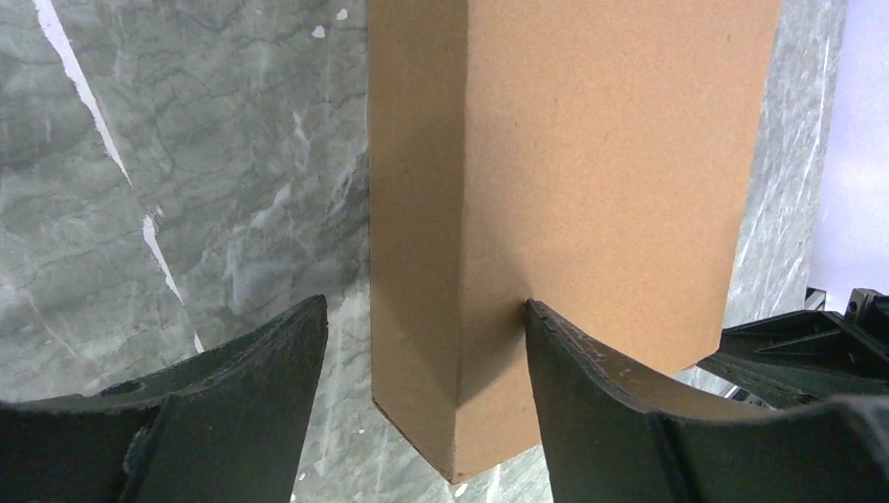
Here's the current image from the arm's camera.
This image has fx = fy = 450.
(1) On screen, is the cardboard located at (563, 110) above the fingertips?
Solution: Yes
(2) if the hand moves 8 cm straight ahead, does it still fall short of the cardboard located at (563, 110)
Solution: No
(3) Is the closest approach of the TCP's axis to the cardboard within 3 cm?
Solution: No
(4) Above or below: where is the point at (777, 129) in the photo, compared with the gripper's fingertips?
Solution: Above
